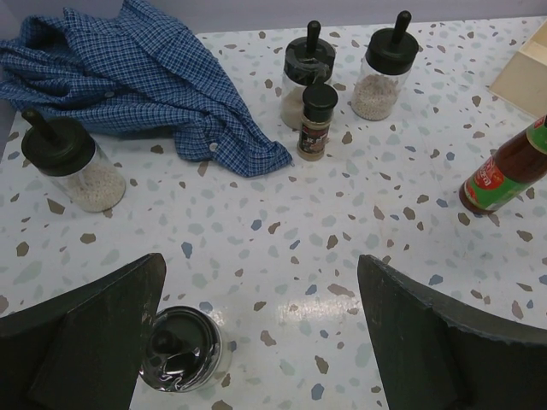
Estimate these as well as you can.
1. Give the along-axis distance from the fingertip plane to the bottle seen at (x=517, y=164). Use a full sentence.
The forward distance from the fingertips along the approach axis to the bottle seen at (x=517, y=164) is 0.184 m.
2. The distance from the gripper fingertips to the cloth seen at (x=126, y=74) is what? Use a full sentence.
The Euclidean distance from the gripper fingertips to the cloth is 0.397 m.
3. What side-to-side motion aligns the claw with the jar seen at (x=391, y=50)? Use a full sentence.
The horizontal offset in the image from the tool tip to the jar seen at (x=391, y=50) is 0.150 m right.
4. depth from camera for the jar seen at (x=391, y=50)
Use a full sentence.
Along the camera's viewing axis, the jar seen at (x=391, y=50) is 0.408 m out.
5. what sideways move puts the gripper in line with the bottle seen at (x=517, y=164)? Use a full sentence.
The lateral offset of the bottle seen at (x=517, y=164) from the gripper fingertips is 0.261 m right.
